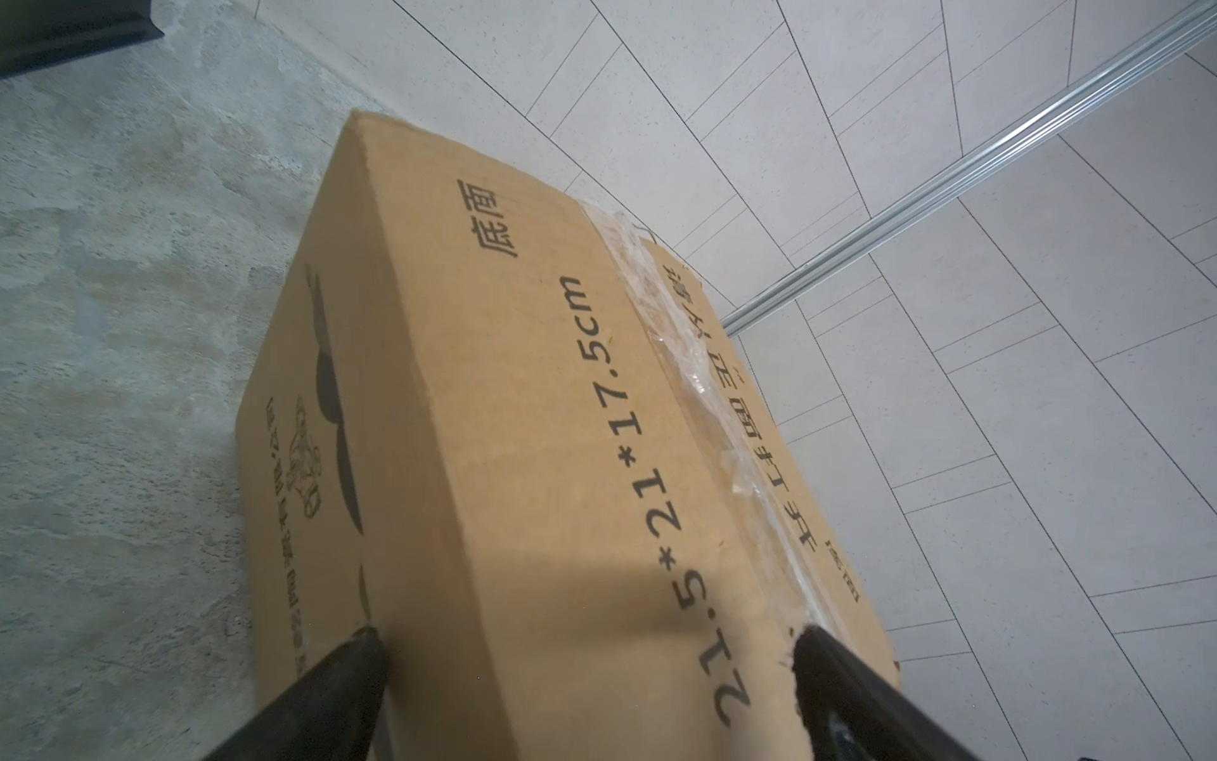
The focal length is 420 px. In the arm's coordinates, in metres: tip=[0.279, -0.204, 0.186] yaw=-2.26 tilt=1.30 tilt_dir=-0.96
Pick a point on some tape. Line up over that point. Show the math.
Tape: at (685, 370)
Going straight down, the gripper lands at: (584, 651)
Offset right in the picture ≈ 0.032 m
Offset up in the picture ≈ 0.090 m
Picture right, in the arm's axes = (cos(yaw), sin(yaw)) = (cos(-2.26), sin(-2.26)) = (-0.636, -0.772)
Picture up, in the arm's axes = (-sin(yaw), cos(yaw)) = (0.772, -0.636)
Move = offset right * picture right + offset up * picture up = 0.032 * (-0.636, -0.772) + 0.090 * (0.772, -0.636) = (0.049, -0.082) m
New position = tip + move = (0.279, -0.204) + (0.049, -0.082) = (0.328, -0.286) m
Distance to move = sqrt(0.049^2 + (-0.082)^2) = 0.096 m
Lined up before the move (within 0.02 m)? 0.096 >= 0.02, so no
